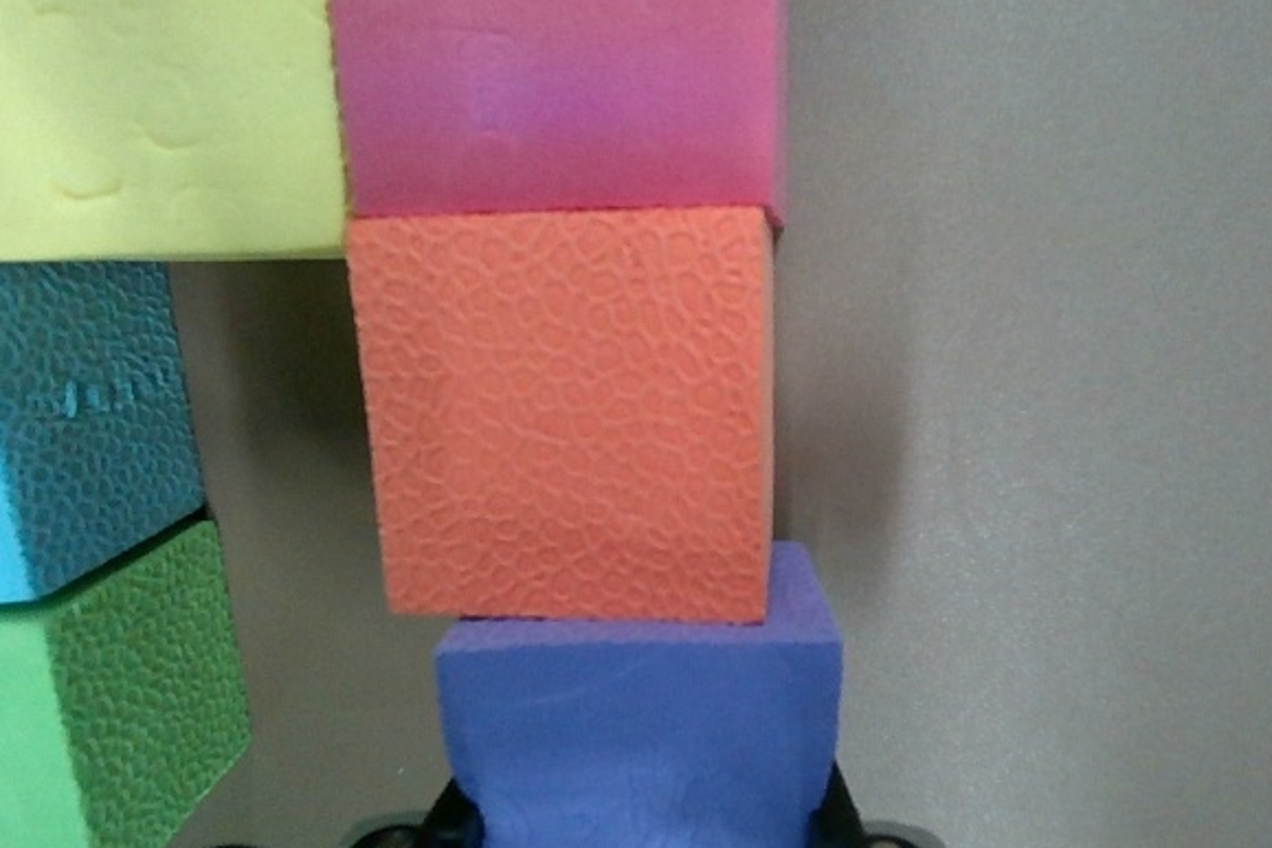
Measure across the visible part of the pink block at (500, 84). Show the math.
Real span ~ 6.0 cm
Endpoints: (341, 84), (780, 84)
Apparent span = 780 - 341 = 439 px
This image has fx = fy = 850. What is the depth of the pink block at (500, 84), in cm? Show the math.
Depth = focal length * real span / apparent span = 850 * 6.0 / 439 = 11.6 cm
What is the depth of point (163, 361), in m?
0.182
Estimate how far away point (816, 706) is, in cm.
12.4
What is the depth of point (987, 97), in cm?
16.0
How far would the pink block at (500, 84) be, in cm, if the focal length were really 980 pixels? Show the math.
Depth = focal length * real span / apparent span = 980 * 6.0 / 439 = 13.4 cm
